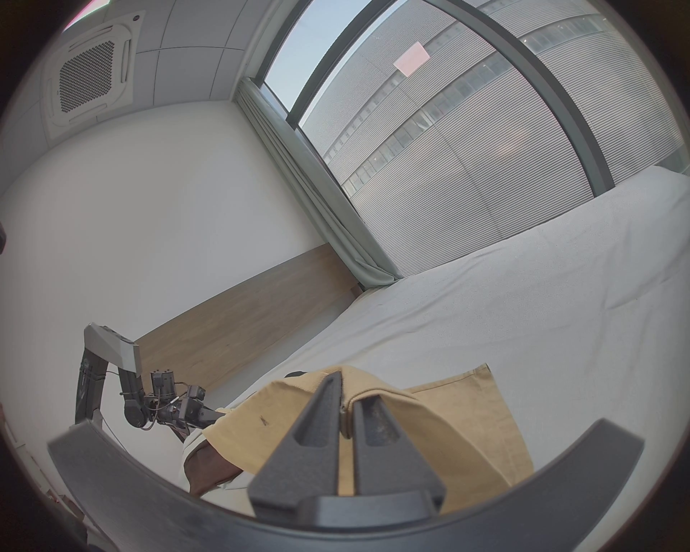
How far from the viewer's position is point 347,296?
134.3 centimetres

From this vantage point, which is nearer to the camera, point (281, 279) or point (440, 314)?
point (440, 314)

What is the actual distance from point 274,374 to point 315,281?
25.05 inches

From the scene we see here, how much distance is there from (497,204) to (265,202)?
1.46 m

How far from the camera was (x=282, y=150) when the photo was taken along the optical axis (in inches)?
48.70

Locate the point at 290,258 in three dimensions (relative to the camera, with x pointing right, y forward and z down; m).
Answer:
(-0.347, 1.189, -0.115)

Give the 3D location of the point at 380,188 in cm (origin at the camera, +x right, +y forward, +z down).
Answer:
(23.3, 112.4, -56.9)

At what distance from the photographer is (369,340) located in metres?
0.61

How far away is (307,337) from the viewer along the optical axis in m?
1.08

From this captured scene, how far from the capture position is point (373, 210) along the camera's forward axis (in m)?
1.21

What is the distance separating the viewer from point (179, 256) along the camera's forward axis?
83.6cm

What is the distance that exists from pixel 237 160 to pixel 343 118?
873mm

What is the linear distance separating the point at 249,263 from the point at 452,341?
1098 millimetres

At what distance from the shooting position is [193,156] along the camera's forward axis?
100.1cm

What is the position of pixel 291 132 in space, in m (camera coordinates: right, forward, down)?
(-0.402, 1.180, -1.103)

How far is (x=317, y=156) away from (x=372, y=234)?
76.2 centimetres

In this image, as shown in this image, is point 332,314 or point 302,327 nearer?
point 302,327

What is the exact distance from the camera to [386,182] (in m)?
1.08

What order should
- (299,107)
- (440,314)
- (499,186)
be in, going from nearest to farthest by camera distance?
(440,314), (499,186), (299,107)

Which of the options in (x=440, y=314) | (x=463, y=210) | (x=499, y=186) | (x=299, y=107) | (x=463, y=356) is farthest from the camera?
(x=299, y=107)

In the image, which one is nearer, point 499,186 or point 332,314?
point 499,186

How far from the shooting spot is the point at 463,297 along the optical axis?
521mm

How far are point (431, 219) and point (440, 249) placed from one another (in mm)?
187
